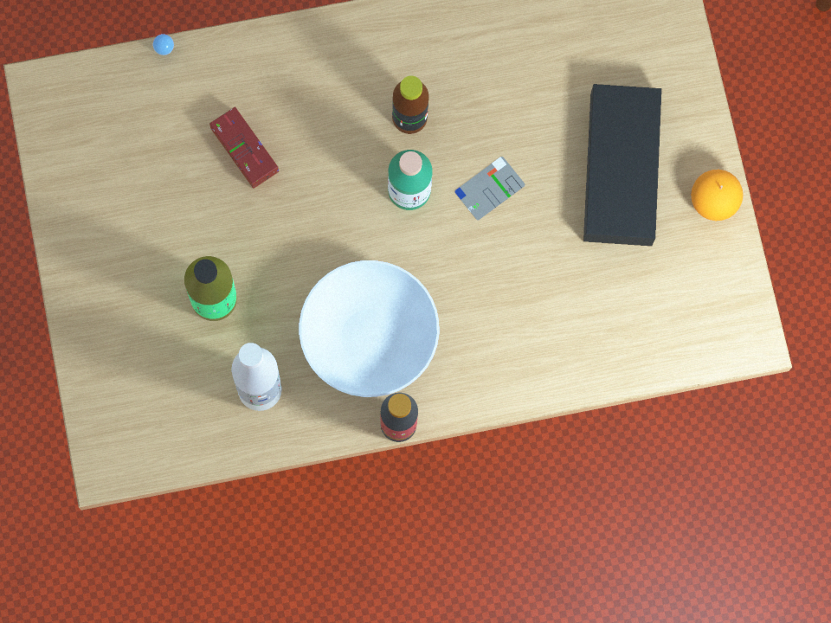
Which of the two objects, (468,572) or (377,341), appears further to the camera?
(468,572)

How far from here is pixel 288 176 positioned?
10.316 ft

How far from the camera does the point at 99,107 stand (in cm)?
316.2

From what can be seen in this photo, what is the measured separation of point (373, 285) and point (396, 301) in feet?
0.13

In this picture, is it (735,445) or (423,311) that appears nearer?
(423,311)

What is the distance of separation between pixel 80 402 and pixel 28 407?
816mm

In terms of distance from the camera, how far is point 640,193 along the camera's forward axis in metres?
3.10

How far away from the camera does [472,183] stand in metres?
3.15

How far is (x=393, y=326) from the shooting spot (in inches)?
121.81

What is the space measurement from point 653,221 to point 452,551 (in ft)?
3.06

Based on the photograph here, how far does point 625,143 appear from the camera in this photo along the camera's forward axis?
10.229ft

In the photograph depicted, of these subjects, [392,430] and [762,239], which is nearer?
[392,430]

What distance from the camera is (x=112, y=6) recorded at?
158.35 inches

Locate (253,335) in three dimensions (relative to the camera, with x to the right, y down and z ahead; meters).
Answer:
(-0.223, 0.033, 3.092)

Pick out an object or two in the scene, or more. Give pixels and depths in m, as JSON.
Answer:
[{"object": "card", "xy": [489, 188], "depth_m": 3.144}, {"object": "box", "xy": [244, 147], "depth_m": 3.125}]

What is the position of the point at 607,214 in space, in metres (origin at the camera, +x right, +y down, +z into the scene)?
(0.264, -0.134, 3.094)

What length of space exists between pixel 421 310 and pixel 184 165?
15.50 inches

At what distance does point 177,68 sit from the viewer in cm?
317.7
